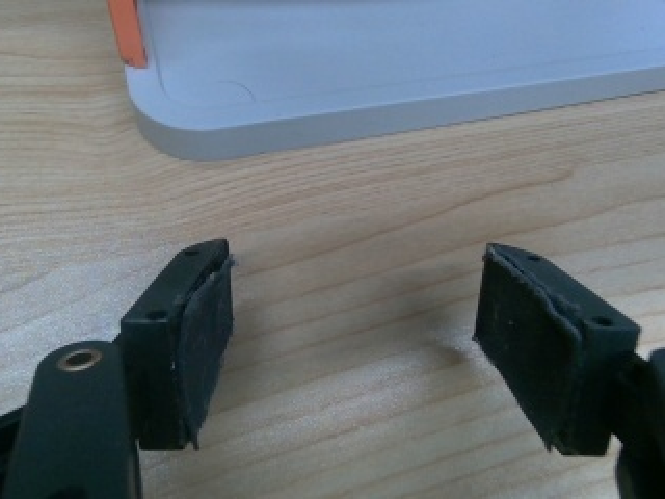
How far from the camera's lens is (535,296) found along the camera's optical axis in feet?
0.258

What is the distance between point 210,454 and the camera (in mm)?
93

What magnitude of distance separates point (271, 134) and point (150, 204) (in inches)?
1.56

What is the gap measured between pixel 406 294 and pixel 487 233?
3.3 cm

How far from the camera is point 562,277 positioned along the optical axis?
0.082 meters

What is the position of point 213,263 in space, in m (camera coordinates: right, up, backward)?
(-0.023, -0.003, -0.085)

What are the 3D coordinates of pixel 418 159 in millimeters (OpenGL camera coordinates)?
(27, 29, -144)

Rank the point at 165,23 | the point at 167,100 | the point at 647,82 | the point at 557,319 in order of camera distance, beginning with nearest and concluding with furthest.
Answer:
the point at 557,319 < the point at 167,100 < the point at 165,23 < the point at 647,82

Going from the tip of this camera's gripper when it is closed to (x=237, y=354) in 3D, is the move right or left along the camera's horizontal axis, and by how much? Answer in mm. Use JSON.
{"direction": "left", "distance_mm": 26}

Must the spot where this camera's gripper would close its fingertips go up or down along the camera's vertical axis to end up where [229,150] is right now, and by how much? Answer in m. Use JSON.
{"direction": "up", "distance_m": 0.036}

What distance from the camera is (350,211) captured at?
0.425 ft

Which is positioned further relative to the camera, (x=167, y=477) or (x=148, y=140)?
(x=148, y=140)

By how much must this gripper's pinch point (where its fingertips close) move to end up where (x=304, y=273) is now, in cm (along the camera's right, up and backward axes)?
(-1.2, 0.1, -0.3)

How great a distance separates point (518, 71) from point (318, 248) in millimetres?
98

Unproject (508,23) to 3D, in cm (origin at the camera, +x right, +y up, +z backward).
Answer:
(6.7, 8.6, -17.5)

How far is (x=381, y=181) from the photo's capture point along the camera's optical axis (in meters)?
0.136

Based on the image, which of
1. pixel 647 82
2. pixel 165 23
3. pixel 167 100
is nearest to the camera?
pixel 167 100

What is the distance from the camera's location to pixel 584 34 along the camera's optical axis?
0.580ft

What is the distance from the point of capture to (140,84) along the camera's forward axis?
0.128 m

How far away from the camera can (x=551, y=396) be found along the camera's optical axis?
0.073 m

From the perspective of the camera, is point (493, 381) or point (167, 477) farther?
point (493, 381)

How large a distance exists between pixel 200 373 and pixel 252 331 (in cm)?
3.5

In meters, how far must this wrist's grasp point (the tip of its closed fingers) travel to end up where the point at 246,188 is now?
0.041

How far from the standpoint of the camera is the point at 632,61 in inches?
6.68

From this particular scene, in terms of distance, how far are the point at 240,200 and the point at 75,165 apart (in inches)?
1.89

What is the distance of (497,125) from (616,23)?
7.8 cm

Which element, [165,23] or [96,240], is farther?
[165,23]
